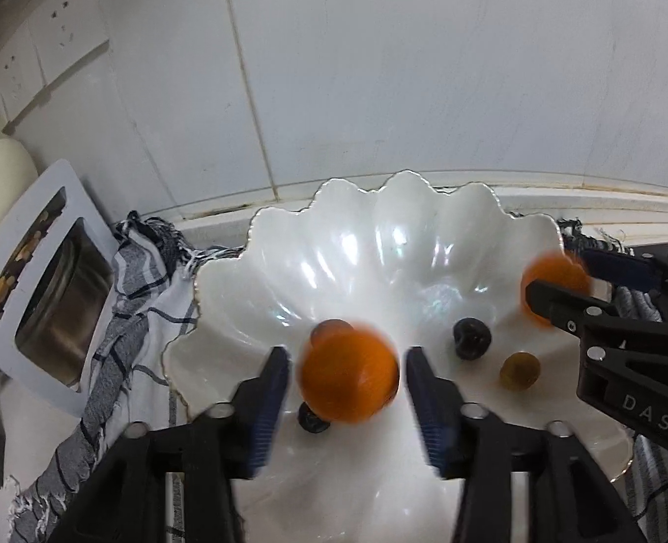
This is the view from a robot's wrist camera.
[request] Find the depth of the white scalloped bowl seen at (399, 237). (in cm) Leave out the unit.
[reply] 24.7
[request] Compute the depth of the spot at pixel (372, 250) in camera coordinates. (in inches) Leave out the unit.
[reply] 9.7
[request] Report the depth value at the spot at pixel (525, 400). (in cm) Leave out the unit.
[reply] 16.1
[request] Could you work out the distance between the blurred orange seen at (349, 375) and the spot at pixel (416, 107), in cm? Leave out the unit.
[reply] 21.2
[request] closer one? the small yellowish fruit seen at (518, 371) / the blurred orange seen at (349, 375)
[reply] blurred orange
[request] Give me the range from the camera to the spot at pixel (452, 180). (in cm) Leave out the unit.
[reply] 26.4
